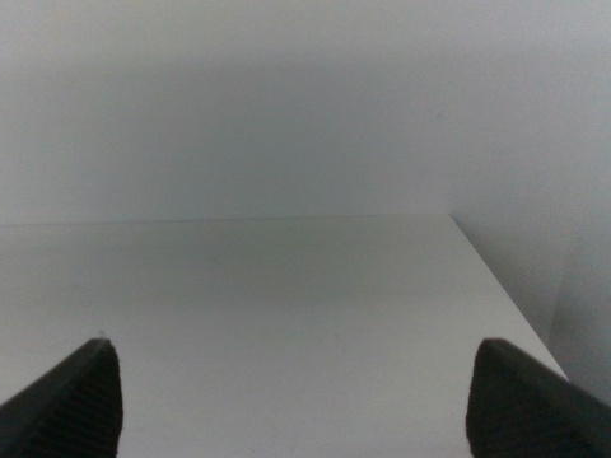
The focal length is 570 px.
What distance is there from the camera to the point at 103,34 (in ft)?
1.834

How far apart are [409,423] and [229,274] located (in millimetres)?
236

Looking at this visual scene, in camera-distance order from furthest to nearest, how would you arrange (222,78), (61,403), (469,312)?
(222,78) → (469,312) → (61,403)

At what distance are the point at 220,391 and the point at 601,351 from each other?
45.7 cm

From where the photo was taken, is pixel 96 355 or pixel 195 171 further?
pixel 195 171

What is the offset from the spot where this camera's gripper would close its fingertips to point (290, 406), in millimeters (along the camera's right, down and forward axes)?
(-7, 83, 257)

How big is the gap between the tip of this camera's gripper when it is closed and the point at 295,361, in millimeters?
308

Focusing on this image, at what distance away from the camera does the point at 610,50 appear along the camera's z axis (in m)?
0.609

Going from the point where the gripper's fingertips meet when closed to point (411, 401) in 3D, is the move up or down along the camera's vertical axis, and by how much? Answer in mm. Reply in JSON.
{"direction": "down", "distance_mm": 80}

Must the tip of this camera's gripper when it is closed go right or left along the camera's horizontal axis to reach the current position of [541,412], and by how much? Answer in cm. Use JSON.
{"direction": "right", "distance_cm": 4.0}

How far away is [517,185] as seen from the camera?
2.184ft

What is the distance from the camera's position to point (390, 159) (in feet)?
2.100

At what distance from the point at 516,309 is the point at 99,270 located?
377mm

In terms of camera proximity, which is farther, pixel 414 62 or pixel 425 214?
pixel 425 214

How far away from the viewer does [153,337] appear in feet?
1.458

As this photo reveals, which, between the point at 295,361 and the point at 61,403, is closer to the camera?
the point at 61,403

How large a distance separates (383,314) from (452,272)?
0.104 metres

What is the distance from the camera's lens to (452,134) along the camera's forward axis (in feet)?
2.079

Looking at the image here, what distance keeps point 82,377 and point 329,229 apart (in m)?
0.545

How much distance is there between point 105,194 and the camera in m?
0.631

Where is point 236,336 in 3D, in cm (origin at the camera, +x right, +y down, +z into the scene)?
(-5.4, 8.5, 44.8)

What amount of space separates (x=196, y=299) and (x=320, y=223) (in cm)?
20.0

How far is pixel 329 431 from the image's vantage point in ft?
1.169

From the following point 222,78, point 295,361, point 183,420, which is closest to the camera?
point 183,420

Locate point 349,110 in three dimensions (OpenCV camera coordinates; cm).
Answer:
(4.6, -12.5, 61.2)

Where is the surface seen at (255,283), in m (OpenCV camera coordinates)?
(-0.046, 0.050, 0.527)

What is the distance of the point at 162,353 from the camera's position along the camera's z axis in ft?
1.400
